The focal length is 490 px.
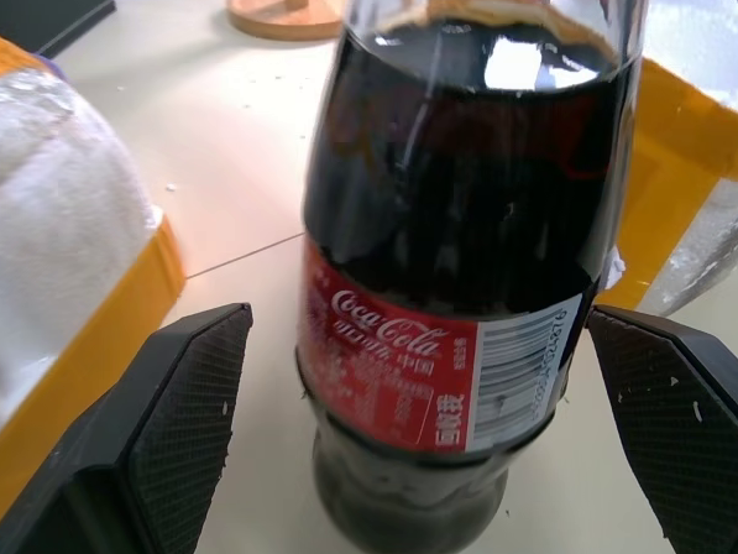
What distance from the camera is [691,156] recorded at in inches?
5.68

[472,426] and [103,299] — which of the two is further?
[103,299]

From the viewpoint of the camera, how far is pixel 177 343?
0.247ft

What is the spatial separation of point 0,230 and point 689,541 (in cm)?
15.8

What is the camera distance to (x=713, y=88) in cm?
13.4

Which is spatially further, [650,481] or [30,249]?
[30,249]

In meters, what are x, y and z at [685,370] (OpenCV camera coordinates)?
(0.046, 0.014, 0.070)

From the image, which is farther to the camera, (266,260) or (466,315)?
(266,260)

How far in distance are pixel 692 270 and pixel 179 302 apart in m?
0.196

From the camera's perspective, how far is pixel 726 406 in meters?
0.063

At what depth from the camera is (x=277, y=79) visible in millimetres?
333

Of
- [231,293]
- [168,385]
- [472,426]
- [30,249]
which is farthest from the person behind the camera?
[231,293]

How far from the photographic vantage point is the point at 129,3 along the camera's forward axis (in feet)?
1.390

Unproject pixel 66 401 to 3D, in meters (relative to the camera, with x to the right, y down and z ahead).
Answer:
(-0.091, 0.038, 0.146)

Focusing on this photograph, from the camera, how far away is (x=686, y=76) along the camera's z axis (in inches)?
5.42

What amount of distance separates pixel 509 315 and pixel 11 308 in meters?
0.126

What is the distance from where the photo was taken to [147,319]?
0.181m

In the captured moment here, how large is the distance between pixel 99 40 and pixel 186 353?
1.292ft

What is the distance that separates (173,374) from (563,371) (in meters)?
0.071

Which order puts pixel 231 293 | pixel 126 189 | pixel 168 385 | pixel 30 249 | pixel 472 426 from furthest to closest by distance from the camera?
1. pixel 231 293
2. pixel 126 189
3. pixel 30 249
4. pixel 472 426
5. pixel 168 385

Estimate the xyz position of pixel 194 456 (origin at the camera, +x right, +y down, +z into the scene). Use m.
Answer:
(-0.026, 0.027, 0.072)

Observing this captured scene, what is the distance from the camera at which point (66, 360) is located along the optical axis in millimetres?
144

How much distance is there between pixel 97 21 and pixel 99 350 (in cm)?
34.7
